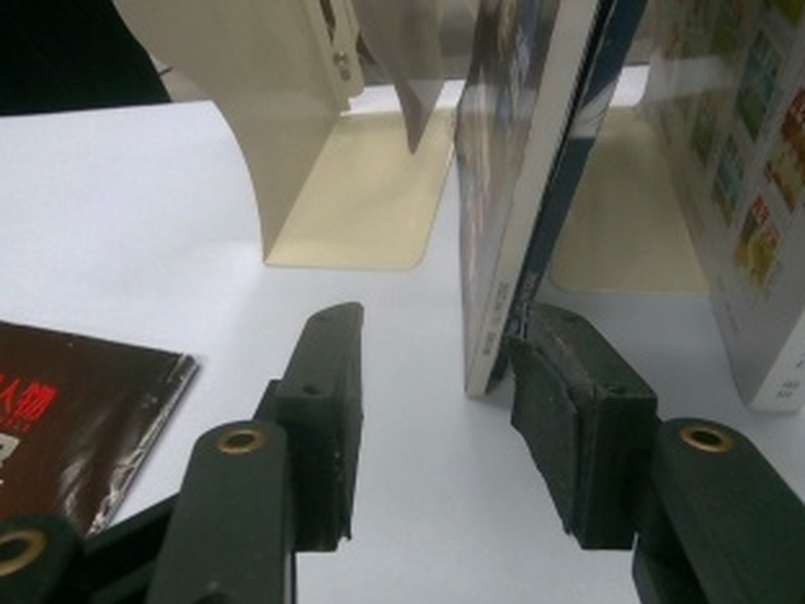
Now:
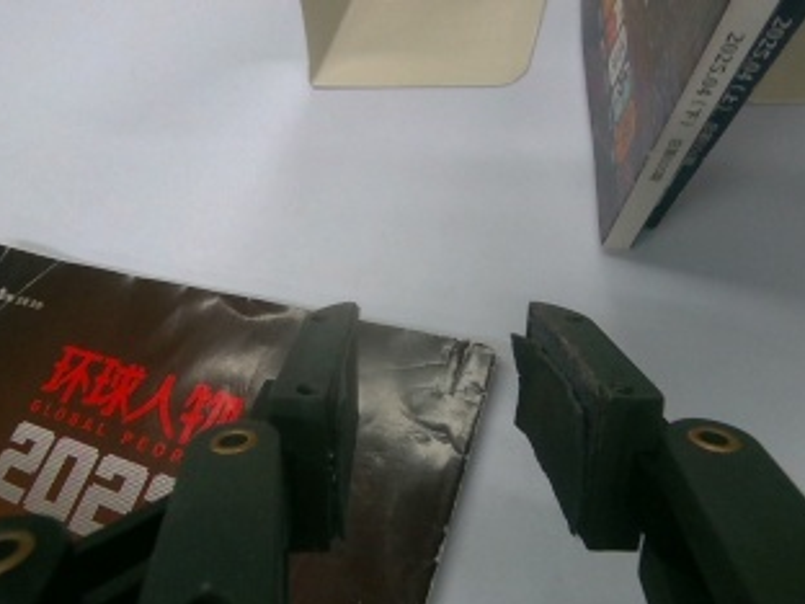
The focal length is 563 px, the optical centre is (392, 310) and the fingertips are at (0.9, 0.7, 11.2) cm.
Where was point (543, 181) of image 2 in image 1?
[426, 345]
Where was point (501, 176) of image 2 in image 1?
[399, 340]
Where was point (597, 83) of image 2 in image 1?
[465, 275]
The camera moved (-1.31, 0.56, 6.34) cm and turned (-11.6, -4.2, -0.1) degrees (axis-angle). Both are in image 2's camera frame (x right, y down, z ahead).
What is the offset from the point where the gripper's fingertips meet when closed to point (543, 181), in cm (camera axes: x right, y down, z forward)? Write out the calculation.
Match in image 1: (426, 345)
Lens distortion: small
Without the rotation = (426, 345) rotated by (11.6, 4.2, 0.1) degrees = (468, 230)
Shift in x = 468 - 543 = -75 px
Pixels from centre = 468 - 392 = 76 px
Depth = (focal length * move right - pixels from centre * move ahead) / shift = (563 * (-1.31) - 76 * 6.34) / (-75) = (-737.53 - 481.84) / (-75) = -1219.37 / (-75) = 16.3 cm
Right of the camera = (x - centre x) * depth / focal length = (543 - 392) * 16.3 / 563 = 4.4 cm
Down from the camera = (y - centre y) * depth / focal length = (181 - 310) * 16.3 / 563 = -3.7 cm
Offset = (right, down, depth) - fingertips = (4.4, -3.7, 16.3) - (0.9, 0.7, 11.2) = (3.5, -4.4, 5.1) cm
Is that point where the fingertips would close? no
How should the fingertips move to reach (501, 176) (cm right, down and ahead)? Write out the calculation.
Match in image 1: (399, 340)
Lens distortion: small
Without the rotation = (399, 340) rotated by (11.6, 4.2, 0.1) degrees = (441, 225)
Shift in x = 441 - 501 = -60 px
Pixels from centre = 441 - 392 = 49 px
Depth = (focal length * move right - pixels from centre * move ahead) / shift = (563 * (-1.31) - 49 * 6.34) / (-60) = (-737.53 - 310.66) / (-60) = -1048.19 / (-60) = 17.5 cm
Right of the camera = (x - centre x) * depth / focal length = (501 - 392) * 17.5 / 563 = 3.4 cm
Down from the camera = (y - centre y) * depth / focal length = (176 - 310) * 17.5 / 563 = -4.2 cm
Offset = (right, down, depth) - fingertips = (3.4, -4.2, 17.5) - (0.9, 0.7, 11.2) = (2.5, -4.9, 6.3) cm
Is that point where the fingertips would close? no
